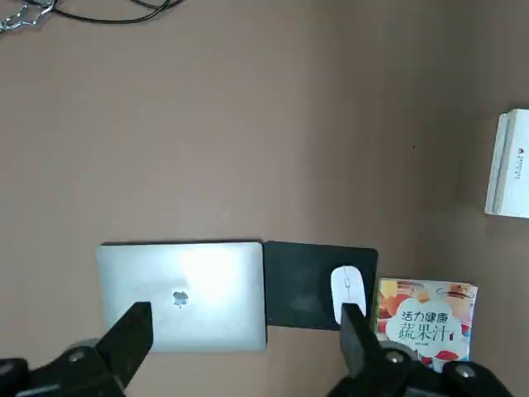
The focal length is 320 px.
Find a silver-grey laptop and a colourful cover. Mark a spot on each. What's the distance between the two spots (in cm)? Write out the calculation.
Silver-grey laptop: at (204, 289), depth ~ 58.7 cm
Colourful cover: at (423, 314), depth ~ 58.1 cm
Offset across the image ~ 40.3 cm
Depth offset = 58.7 - 58.1 = 0.6 cm
Distance = sqrt(offset across the image**2 + depth offset**2) = sqrt(40.3**2 + 0.6**2) = 40.3 cm
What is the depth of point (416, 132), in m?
0.55
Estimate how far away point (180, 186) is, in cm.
57.4
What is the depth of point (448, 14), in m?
0.52
